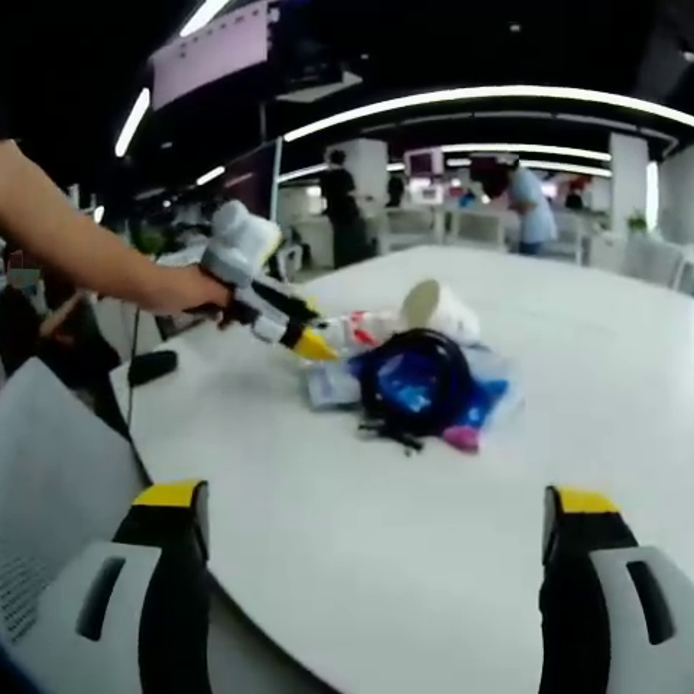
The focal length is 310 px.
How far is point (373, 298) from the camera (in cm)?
62.5
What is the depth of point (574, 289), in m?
0.62
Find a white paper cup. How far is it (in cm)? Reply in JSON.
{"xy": [433, 307], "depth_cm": 32.1}
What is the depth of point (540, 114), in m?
3.13
